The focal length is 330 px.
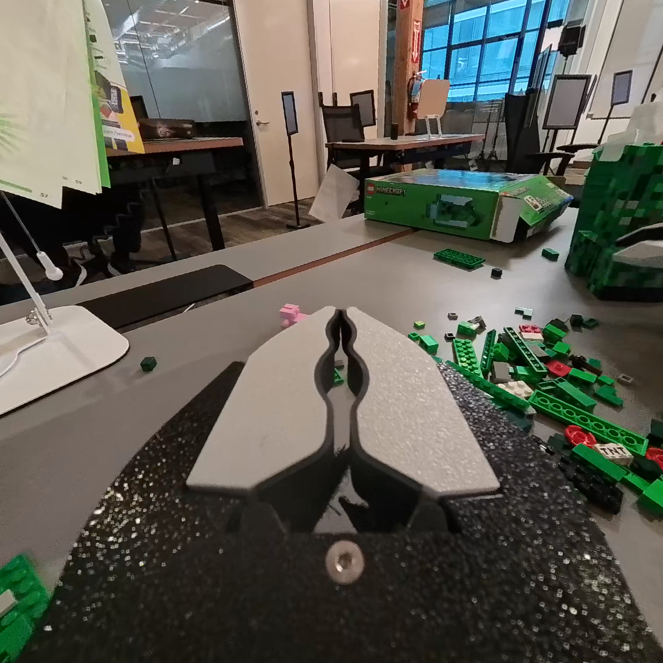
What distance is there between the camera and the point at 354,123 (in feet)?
10.590

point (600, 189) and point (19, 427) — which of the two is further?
point (600, 189)

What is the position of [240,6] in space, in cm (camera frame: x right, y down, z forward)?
(-86.6, -317.0, 324.7)

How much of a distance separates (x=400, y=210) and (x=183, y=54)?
3.745 m

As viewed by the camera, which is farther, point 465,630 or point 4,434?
point 4,434

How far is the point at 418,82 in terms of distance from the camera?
3.203m

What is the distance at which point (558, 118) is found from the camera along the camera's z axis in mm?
2241

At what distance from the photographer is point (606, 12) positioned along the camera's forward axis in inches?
188.69

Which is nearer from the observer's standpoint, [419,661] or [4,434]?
[419,661]

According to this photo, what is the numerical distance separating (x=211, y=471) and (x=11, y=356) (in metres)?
0.345

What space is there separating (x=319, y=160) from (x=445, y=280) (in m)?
4.640

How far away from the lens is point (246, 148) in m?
3.857

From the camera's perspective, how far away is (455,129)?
16.239 feet

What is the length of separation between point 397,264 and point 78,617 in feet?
1.509

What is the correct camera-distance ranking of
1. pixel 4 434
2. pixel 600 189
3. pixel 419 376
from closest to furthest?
1. pixel 419 376
2. pixel 4 434
3. pixel 600 189

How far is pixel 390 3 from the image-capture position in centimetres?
430.3

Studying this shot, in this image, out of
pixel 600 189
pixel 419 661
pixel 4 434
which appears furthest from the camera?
pixel 600 189

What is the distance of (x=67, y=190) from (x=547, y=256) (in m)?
1.666

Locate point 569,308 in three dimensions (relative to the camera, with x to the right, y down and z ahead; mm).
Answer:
(254, -25, 340)

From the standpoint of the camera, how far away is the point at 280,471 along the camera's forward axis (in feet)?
0.219

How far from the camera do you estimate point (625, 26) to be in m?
4.867

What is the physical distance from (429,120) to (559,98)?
2.998ft

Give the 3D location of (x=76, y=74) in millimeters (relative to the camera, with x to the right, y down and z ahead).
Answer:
(-183, -186, 245)
